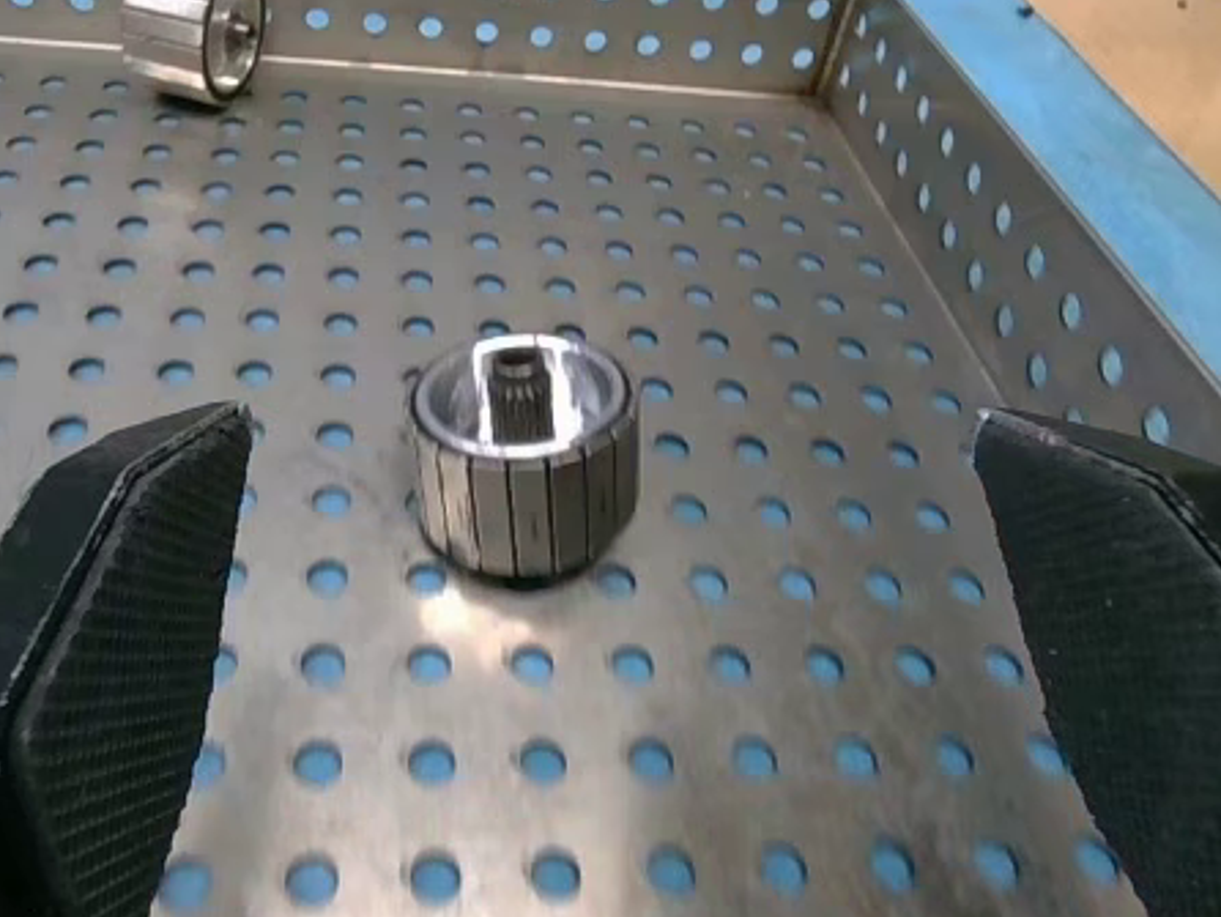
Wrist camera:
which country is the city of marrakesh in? morocco
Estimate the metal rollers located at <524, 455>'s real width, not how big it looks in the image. 0.033 m.
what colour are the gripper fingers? the gripper fingers are black.
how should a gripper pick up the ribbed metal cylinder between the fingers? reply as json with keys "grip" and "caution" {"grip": "close both fingers evenly on the outer side walls", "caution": "use moderate force and keep clear of the toothed post in the middle"}
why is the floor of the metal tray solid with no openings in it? it isn't solid, the tray floor is covered in rows of round holes.
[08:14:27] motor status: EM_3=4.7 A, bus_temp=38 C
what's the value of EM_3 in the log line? EM_3 is 4.7 A.
